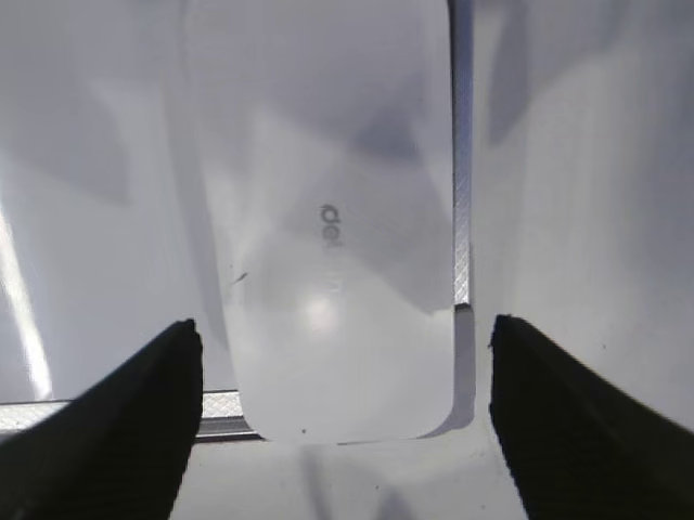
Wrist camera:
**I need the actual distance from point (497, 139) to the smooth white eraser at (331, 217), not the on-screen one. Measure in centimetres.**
6.8

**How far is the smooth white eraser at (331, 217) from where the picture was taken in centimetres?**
14.0

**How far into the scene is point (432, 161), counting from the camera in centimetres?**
13.6

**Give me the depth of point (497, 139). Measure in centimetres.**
17.3

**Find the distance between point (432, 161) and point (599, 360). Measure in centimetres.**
11.7

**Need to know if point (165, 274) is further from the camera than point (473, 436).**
No

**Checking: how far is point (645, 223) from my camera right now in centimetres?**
18.3

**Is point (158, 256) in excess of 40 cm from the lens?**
No

